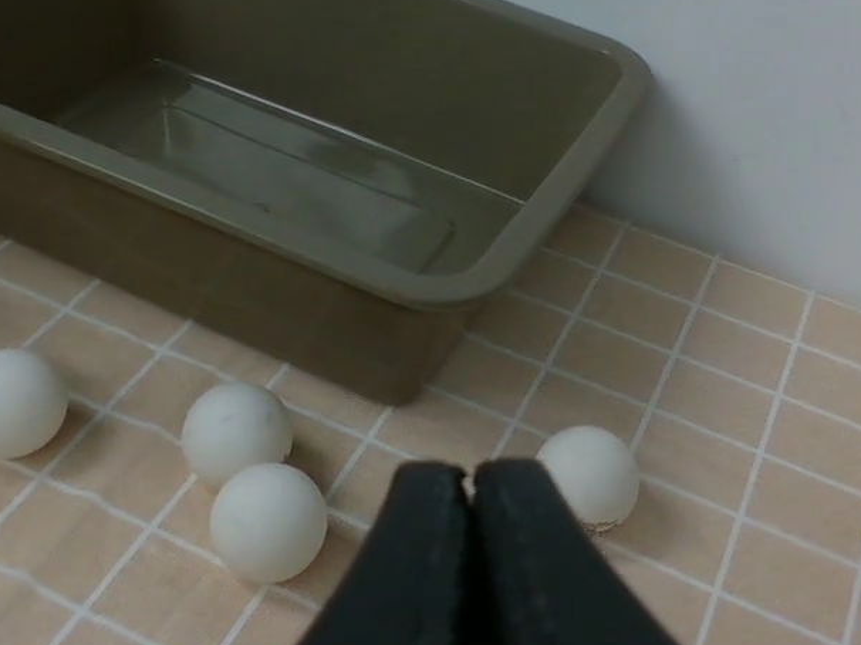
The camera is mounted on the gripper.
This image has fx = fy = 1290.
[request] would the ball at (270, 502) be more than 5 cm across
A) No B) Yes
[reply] A) No
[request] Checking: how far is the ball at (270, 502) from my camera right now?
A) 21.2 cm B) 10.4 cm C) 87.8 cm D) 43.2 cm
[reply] D) 43.2 cm
